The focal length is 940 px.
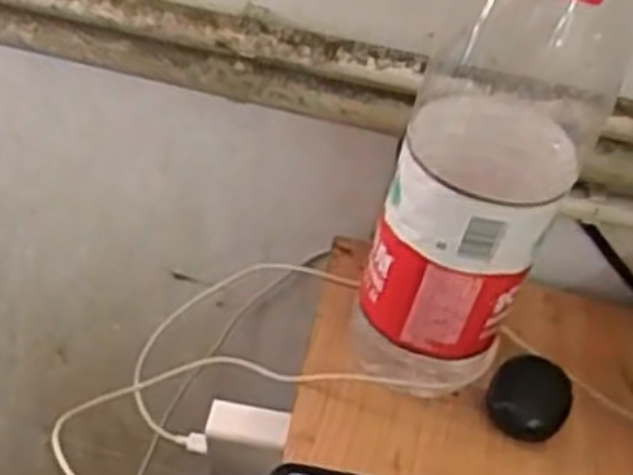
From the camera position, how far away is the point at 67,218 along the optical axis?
29.51 inches

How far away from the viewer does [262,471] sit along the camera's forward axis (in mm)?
621

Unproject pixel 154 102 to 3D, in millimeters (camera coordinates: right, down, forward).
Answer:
(-108, -90, 621)

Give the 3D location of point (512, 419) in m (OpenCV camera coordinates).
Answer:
(0.116, 0.110, 0.585)

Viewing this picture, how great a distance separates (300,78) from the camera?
599mm

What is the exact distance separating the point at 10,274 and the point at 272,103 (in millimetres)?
345

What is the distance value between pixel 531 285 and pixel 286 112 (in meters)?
0.221

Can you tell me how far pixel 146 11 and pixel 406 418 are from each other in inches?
11.58

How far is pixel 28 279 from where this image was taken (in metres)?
0.812

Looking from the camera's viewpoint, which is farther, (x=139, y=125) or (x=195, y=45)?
(x=139, y=125)

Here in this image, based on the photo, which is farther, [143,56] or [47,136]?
[47,136]

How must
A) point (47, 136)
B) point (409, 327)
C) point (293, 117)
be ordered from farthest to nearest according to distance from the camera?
1. point (47, 136)
2. point (293, 117)
3. point (409, 327)

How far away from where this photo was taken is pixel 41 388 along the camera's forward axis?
0.904m

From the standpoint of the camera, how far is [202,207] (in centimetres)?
71.4

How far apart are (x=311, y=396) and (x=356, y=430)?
1.34 inches

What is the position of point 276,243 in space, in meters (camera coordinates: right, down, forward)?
(-0.033, 0.005, 0.732)

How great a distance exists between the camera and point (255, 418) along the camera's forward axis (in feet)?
2.013

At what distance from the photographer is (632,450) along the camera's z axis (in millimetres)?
593

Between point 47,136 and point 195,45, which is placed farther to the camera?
point 47,136

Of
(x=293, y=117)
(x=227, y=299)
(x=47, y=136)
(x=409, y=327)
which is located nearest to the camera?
(x=409, y=327)

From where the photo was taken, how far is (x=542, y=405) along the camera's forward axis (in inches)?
23.31

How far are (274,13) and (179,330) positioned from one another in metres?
0.328

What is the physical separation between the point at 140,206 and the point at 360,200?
173 mm
